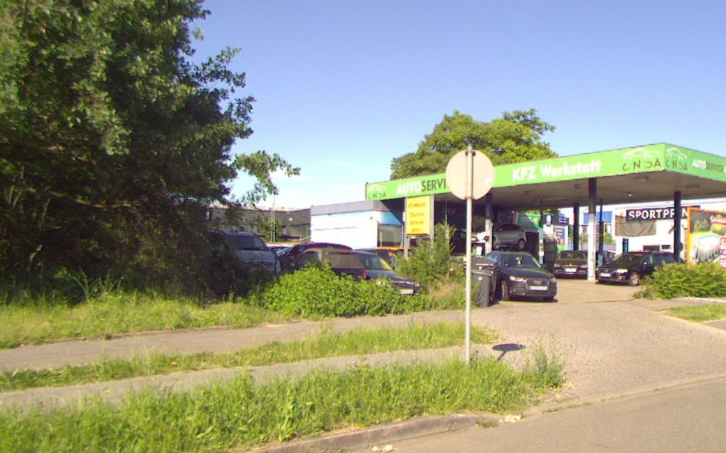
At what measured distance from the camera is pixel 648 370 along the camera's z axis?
9.84 metres

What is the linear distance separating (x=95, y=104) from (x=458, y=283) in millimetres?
12046

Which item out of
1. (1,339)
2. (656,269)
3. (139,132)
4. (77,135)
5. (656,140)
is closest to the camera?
(1,339)

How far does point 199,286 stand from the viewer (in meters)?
20.3

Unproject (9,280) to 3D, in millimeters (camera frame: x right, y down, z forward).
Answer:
(-7849, 1175, 15840)

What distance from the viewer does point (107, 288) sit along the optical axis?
15.3 metres

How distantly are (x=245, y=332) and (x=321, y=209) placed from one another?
34499 millimetres

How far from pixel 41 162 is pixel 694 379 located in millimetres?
18494

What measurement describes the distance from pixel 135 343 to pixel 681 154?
24521mm

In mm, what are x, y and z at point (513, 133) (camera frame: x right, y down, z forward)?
(13364, -7911, 61145)

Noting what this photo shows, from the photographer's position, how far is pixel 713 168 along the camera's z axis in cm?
2975

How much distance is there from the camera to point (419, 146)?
5892 centimetres

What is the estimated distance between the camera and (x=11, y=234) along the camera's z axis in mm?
18937

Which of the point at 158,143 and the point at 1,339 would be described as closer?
the point at 1,339

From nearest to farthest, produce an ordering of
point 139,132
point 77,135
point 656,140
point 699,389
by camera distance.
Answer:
point 699,389, point 139,132, point 77,135, point 656,140

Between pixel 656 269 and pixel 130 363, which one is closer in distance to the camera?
pixel 130 363

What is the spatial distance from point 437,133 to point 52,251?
1774 inches

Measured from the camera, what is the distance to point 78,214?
18507 millimetres

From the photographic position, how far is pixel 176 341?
36.5 ft

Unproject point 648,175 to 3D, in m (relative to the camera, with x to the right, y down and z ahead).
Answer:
(13.34, -2.31, 31.77)

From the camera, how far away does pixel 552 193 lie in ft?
131

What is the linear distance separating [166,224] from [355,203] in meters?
25.2

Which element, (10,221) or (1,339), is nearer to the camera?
(1,339)
